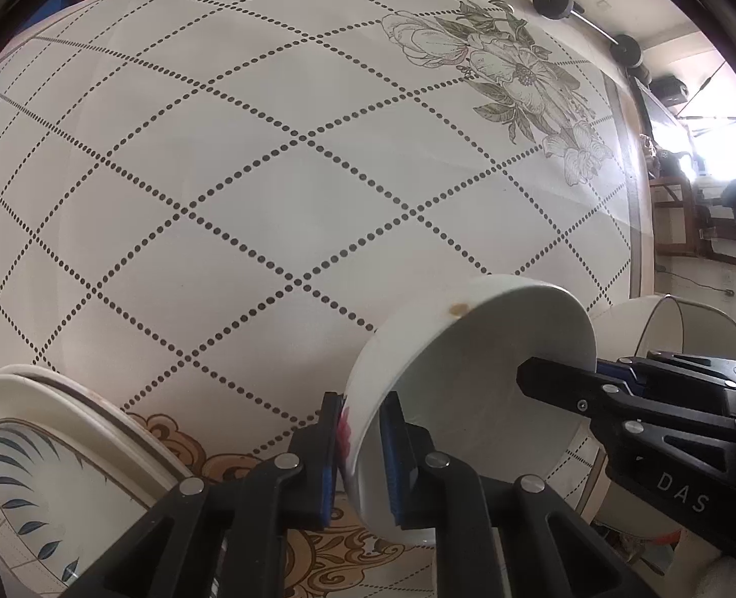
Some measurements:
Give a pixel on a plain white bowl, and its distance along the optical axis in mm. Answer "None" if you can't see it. x=483, y=380, 135 millimeters
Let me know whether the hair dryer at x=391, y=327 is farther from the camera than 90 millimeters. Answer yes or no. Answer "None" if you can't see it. None
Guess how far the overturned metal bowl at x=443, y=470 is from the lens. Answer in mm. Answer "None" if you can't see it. None
